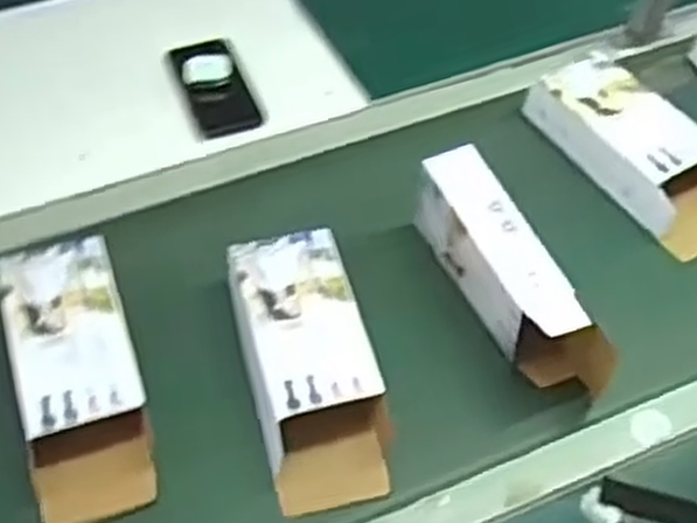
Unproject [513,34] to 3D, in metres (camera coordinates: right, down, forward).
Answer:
(0.232, -0.320, 1.312)

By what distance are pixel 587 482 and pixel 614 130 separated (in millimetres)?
380

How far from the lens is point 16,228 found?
0.93m

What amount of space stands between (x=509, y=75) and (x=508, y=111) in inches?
1.60

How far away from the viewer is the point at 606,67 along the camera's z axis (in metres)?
1.01

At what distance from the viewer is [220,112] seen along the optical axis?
3.346 ft

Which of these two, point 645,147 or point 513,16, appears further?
point 513,16

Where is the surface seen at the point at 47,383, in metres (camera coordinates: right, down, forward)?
(-0.254, 0.103, 0.769)

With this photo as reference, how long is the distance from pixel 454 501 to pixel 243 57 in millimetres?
569

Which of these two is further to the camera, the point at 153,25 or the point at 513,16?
the point at 513,16

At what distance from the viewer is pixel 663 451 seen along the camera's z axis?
808mm

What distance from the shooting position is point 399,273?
38.14 inches

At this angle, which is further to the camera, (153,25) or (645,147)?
(153,25)

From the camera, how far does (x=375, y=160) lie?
101.1 centimetres

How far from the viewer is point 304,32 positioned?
111.0 cm

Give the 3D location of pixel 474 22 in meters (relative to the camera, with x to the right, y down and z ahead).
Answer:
(0.178, -0.338, 1.317)

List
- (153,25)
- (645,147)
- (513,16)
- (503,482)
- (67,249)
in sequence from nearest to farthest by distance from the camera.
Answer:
(503,482) → (67,249) → (645,147) → (153,25) → (513,16)

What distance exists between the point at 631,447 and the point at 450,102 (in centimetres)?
42.6

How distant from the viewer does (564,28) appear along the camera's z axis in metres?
1.30

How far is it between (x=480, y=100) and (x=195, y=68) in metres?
0.32

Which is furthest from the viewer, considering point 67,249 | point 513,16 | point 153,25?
point 513,16

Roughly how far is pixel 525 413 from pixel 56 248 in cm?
47.2

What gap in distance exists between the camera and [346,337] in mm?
801
